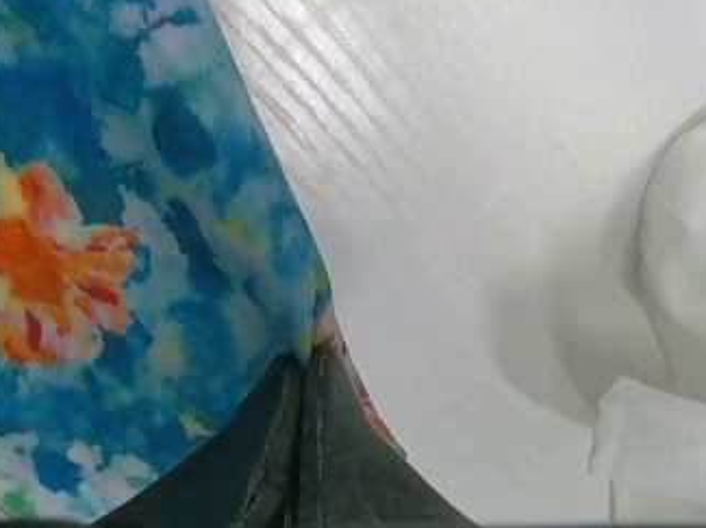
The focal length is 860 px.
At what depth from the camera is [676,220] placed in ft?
0.667

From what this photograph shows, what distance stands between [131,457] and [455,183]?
0.308 feet

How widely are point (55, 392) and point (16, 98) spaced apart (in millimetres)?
63

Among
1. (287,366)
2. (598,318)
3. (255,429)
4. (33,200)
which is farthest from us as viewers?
(598,318)

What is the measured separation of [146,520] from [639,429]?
0.477ft

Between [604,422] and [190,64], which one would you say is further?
[604,422]

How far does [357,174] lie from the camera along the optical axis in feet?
0.605

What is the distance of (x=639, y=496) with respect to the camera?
21.0 centimetres

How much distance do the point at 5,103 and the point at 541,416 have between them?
14.8 cm

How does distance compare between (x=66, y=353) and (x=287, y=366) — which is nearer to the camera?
(x=287, y=366)

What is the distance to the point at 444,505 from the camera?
0.268 ft

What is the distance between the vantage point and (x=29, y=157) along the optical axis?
0.532 feet

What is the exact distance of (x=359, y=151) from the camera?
0.599 feet

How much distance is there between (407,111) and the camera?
0.597 feet

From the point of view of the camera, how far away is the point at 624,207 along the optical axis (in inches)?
8.04

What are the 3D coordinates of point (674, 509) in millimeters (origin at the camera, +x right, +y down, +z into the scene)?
(76, 58, 204)

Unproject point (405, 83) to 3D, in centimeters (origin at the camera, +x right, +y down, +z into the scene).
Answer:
(1.1, -3.8, 17.9)

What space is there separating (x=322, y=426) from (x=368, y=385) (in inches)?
4.00

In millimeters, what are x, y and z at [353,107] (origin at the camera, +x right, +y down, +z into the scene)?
(0, -32, 178)

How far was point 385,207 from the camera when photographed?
0.189 metres

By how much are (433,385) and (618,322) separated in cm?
4.9

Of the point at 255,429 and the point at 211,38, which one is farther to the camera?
the point at 211,38

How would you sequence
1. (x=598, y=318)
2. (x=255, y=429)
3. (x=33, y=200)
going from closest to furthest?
(x=255, y=429) < (x=33, y=200) < (x=598, y=318)
